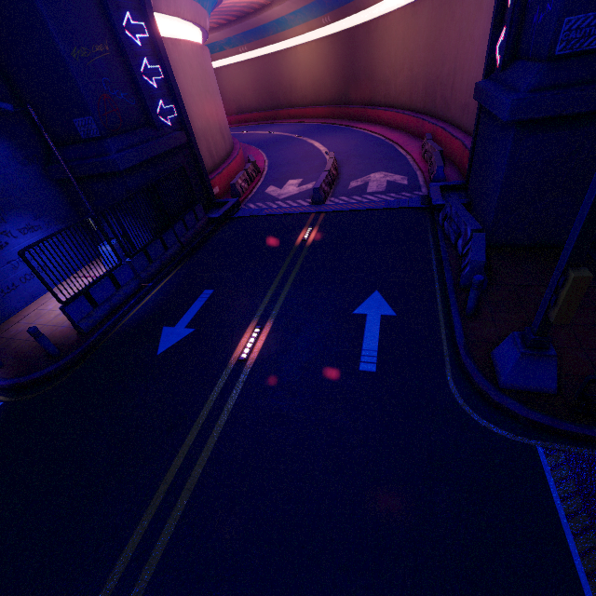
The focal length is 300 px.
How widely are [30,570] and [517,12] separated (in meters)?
16.0

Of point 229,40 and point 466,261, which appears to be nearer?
point 466,261

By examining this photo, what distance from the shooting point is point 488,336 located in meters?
6.52

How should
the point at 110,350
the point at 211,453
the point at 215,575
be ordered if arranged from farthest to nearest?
the point at 110,350 > the point at 211,453 > the point at 215,575

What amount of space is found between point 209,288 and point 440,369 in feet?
24.9

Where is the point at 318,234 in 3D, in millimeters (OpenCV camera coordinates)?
(864, -2629, 12281)

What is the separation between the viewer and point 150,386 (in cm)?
730

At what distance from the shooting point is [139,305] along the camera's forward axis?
10.3 meters

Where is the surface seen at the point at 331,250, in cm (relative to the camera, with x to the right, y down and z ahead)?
(126, -174, 1102)

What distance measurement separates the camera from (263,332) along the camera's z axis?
8125mm

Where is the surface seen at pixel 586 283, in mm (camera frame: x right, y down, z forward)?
(3922, -196, 4055)

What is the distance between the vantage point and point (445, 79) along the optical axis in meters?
17.6

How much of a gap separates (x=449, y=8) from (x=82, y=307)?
22.9 meters

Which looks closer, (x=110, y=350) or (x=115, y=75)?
(x=110, y=350)

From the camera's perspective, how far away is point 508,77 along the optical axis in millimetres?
8008

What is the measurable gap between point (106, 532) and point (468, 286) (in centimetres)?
916

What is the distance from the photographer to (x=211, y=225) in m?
14.5

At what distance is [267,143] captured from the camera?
30.6 m

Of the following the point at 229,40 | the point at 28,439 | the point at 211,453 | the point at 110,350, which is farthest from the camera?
the point at 229,40

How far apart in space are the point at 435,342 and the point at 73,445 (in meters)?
8.25

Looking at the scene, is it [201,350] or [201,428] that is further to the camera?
[201,350]

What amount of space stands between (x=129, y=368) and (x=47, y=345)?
8.33 ft

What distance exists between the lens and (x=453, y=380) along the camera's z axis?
604 cm
